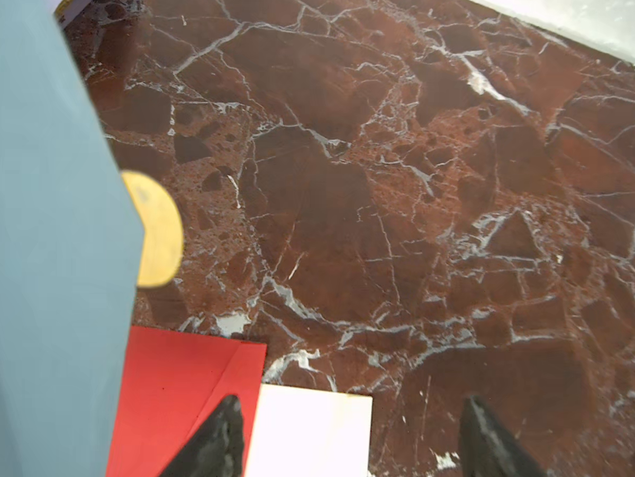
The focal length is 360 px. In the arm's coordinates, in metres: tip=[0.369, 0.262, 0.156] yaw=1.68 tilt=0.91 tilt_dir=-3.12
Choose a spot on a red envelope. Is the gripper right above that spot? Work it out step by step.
Red envelope: pixel (182, 370)
Spot straight below the gripper: (325, 396)
Error right in the image: about -0.089 m
Error up in the image: about 0.014 m
Image right, in the arm's axes = (cos(yaw), sin(yaw)) = (cos(1.68), sin(1.68)) = (-0.109, 0.994)
Image up, in the arm's axes = (-sin(yaw), cos(yaw)) = (-0.994, -0.109)
Move = error right * image right + error up * image up = -0.089 * (-0.109, 0.994) + 0.014 * (-0.994, -0.109) = (-0.004, -0.090) m
New position = tip + move = (0.369, 0.262) + (-0.004, -0.090) = (0.365, 0.172) m
Length of the move = sqrt((-0.004)^2 + (-0.090)^2) = 0.090 m
Lined up (within 0.02 m)? 0.090 >= 0.02, so no
